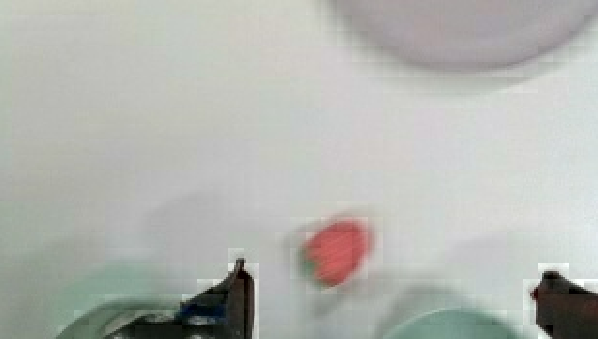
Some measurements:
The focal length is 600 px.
I want the one farther from the camera, the surface at x=432, y=200 or the surface at x=231, y=289.
Options: the surface at x=432, y=200 | the surface at x=231, y=289
the surface at x=432, y=200
camera to the surface at x=124, y=61 distance pls
Options: 29.2 cm | 12.8 cm | 44.0 cm | 19.3 cm
44.0 cm
What is the distance between the surface at x=190, y=55 and the surface at x=432, y=200, measured point to point?
Options: 11.0 cm | 22.0 cm | 43.9 cm | 87.7 cm
22.0 cm
The surface at x=231, y=289 and the surface at x=62, y=157: distance?
Options: 34.2 cm | 19.2 cm | 10.8 cm
34.2 cm
For this image, determine the depth of the surface at x=62, y=157.
Options: 81.3 cm | 44.0 cm
44.0 cm
Estimate how far from the lens the surface at x=124, y=37 is.
Options: 43.9 cm | 24.1 cm | 80.1 cm
43.9 cm
What's the distance to the surface at x=355, y=128 from the camera position?
Options: 10.8 cm | 22.5 cm | 47.2 cm | 5.1 cm
47.2 cm
